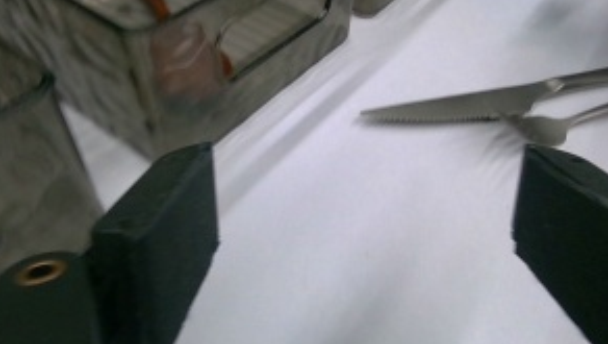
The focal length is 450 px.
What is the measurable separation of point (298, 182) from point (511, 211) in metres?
0.10

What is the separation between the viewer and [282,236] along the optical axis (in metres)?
0.19

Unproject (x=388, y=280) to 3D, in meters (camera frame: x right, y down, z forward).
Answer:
(0.034, 0.043, 0.183)

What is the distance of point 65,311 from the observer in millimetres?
58

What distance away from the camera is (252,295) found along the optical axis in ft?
0.58

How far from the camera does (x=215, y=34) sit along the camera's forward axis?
179mm

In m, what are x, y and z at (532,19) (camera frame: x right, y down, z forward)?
(0.164, -0.109, 0.309)

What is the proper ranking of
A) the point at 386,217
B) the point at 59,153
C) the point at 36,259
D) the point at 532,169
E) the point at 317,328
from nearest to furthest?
1. the point at 36,259
2. the point at 532,169
3. the point at 59,153
4. the point at 317,328
5. the point at 386,217

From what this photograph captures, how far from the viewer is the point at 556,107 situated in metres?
0.25

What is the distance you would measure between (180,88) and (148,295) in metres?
0.13

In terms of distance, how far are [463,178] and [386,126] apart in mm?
48

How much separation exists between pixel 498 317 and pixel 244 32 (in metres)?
0.21

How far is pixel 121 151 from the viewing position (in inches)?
8.63

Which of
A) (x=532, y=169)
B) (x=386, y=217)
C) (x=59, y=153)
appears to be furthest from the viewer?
(x=386, y=217)

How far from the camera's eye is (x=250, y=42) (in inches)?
10.79

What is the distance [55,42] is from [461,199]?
7.60 inches

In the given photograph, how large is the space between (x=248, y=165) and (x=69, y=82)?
0.09m

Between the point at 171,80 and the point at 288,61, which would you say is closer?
the point at 171,80

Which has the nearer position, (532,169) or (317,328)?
(532,169)

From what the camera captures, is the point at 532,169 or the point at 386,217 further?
the point at 386,217

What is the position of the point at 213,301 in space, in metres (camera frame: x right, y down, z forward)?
(-0.034, 0.049, 0.176)

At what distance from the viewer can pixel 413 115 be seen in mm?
236

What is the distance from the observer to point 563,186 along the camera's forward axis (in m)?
0.08
